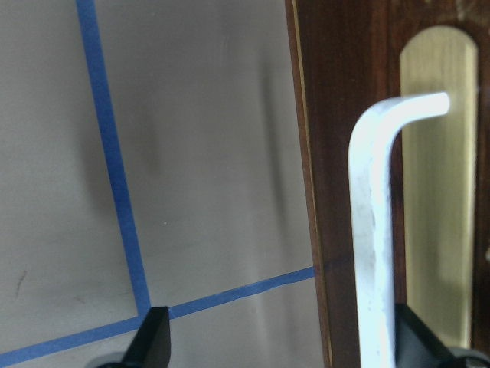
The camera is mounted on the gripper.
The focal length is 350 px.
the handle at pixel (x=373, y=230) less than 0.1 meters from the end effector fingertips Yes
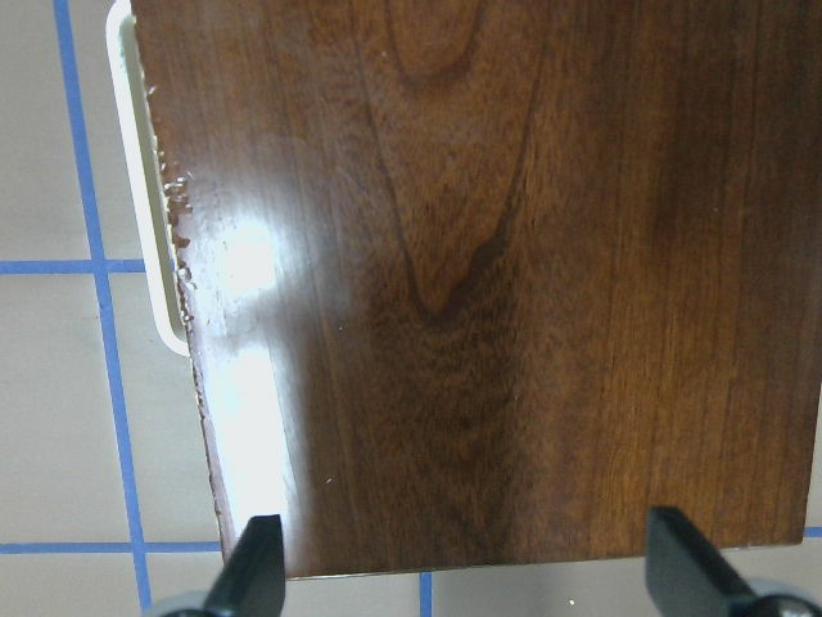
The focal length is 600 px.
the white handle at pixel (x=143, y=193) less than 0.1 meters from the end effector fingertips No
